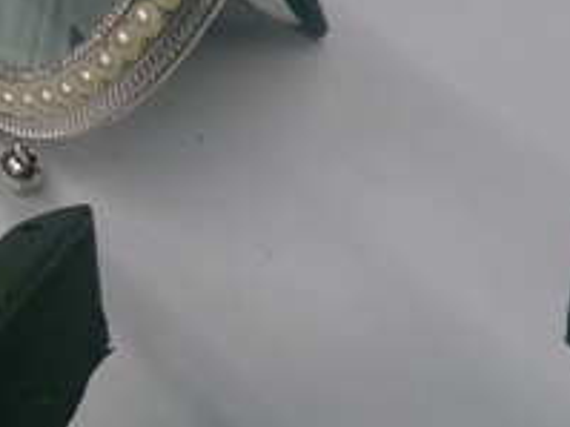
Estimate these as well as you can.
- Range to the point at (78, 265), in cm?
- 8.7 cm
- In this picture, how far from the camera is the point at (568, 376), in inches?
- 7.0 in
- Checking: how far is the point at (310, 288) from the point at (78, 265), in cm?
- 9.6 cm
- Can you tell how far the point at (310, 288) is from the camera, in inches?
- 6.9 in
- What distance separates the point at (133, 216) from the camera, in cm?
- 17.5 cm
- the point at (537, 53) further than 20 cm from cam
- Yes
